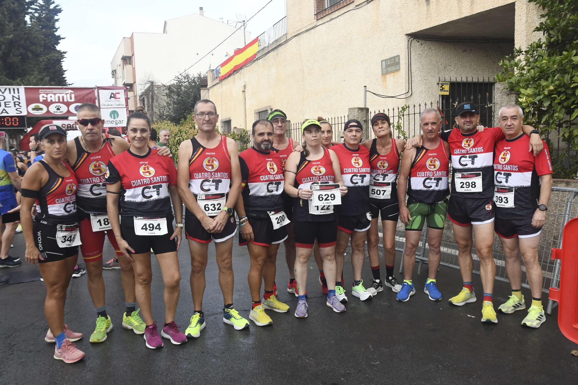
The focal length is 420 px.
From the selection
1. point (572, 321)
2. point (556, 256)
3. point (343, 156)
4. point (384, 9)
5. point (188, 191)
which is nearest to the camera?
point (572, 321)

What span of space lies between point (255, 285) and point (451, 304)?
2.25 metres

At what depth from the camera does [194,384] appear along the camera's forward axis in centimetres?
327

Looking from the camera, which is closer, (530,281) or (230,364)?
(230,364)

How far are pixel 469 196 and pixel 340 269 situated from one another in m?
1.70

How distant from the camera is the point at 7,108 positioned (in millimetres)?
14328

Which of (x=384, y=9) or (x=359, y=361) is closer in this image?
(x=359, y=361)

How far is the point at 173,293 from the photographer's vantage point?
4016 millimetres

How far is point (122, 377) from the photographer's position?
342 cm

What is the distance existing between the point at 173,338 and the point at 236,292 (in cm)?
146

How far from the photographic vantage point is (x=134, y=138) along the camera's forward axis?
3.89 metres

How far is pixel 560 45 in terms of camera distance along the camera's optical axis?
20.3 ft

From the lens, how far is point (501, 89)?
690 centimetres

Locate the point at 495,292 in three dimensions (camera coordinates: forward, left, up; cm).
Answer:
(520, -255, -123)

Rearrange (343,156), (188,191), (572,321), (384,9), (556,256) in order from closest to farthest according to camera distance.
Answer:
(572,321)
(556,256)
(188,191)
(343,156)
(384,9)

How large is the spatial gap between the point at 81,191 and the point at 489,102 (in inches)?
369

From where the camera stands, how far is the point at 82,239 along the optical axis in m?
4.09

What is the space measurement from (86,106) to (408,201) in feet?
12.3

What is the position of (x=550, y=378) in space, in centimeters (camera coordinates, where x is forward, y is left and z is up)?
(326, -202, -143)

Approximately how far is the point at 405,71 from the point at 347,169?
19.8ft

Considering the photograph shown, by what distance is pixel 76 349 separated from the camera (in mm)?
3752

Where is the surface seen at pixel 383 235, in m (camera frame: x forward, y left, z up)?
(5.23, -1.17, -0.53)

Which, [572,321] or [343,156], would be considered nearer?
[572,321]
